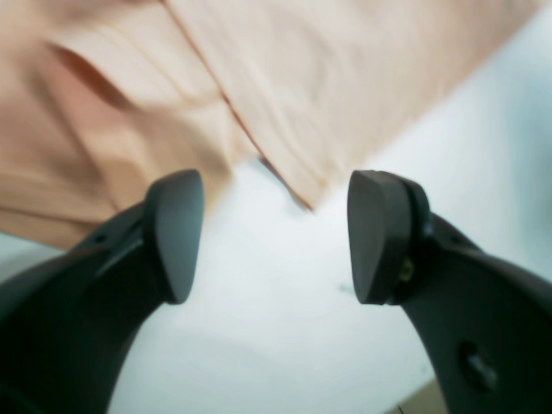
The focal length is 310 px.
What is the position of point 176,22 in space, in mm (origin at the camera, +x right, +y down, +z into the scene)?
(-55, -103, 176)

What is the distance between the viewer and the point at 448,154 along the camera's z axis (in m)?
0.212

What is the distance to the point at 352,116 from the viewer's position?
0.194 m

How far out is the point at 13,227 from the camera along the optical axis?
16.4cm

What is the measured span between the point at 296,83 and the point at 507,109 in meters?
0.156

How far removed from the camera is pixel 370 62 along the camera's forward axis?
0.636 ft

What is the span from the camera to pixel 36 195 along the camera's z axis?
165mm

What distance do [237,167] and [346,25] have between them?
109 mm

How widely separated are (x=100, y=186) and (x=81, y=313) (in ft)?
0.397

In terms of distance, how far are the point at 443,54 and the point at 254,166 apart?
0.485ft

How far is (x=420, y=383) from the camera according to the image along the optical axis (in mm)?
209

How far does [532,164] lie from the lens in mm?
225

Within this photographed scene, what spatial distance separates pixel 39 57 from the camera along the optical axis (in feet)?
0.532

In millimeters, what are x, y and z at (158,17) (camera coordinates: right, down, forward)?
(-65, -105, 174)

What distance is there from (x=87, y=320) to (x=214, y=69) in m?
0.152

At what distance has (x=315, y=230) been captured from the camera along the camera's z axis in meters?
0.193

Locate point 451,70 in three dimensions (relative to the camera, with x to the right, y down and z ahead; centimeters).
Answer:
(11.8, -9.2, 20.8)

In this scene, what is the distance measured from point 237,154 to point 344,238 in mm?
83
